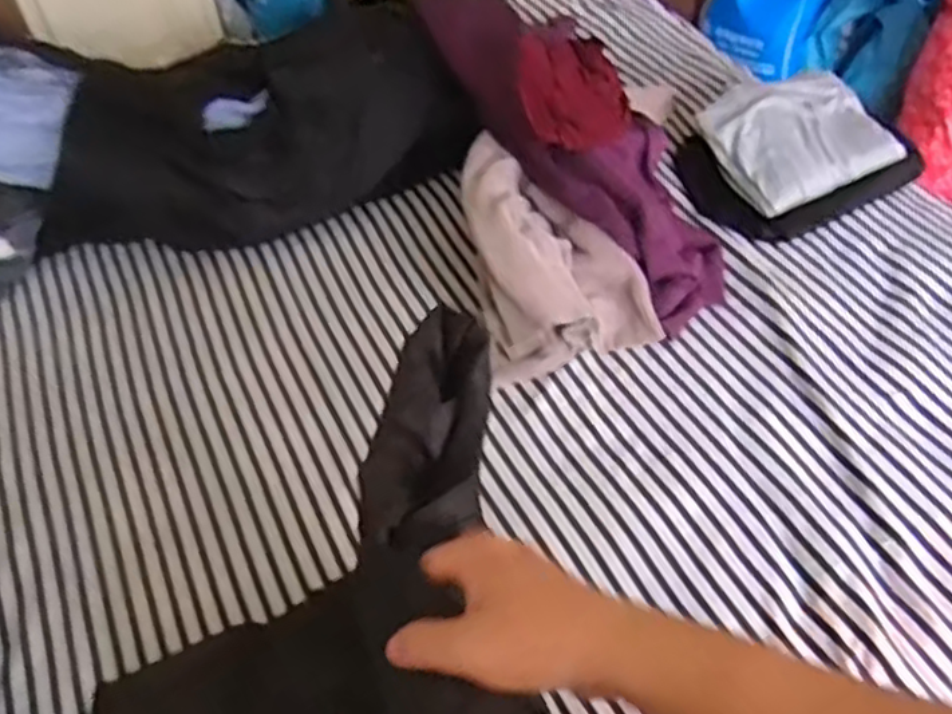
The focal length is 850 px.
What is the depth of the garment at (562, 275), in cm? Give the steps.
Opposite edges: (484, 132), (556, 370)
True span ≈ 28.8 cm
Span in the image = √((556 - 484)² + (370 - 132)²) = 249 px
Distance = focal length × true span / span in the image = 850 × 28.8 / 249 = 98.3 cm
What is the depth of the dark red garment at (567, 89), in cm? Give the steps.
Opposite edges: (561, 27), (561, 148)
True span ≈ 14.4 cm
Span in the image = 148 - 27 = 121 px
Distance = focal length × true span / span in the image = 850 × 14.4 / 121 = 101.2 cm
